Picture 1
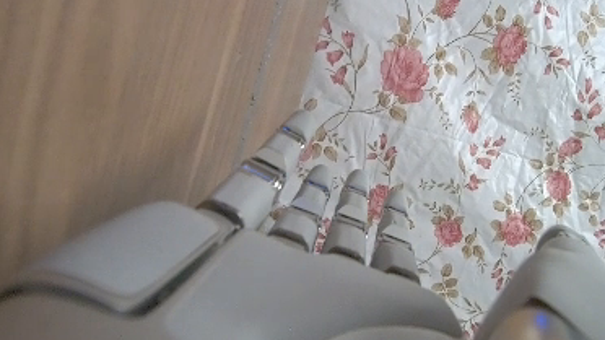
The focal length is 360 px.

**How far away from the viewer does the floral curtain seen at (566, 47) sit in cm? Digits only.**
52.1

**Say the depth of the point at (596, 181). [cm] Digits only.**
54.0

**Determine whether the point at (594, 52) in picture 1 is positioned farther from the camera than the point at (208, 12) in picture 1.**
Yes

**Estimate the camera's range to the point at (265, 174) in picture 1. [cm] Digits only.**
12.8

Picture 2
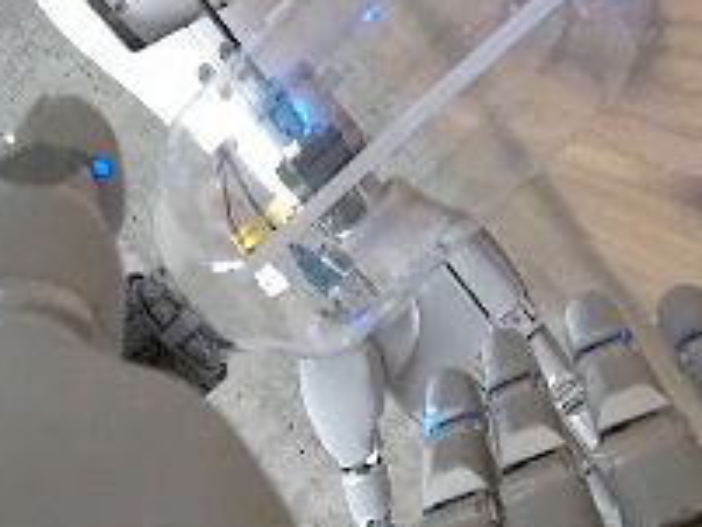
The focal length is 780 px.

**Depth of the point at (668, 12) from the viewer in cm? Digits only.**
16.9

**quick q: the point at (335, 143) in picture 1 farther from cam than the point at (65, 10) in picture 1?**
Yes

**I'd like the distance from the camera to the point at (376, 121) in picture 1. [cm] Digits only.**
56.2

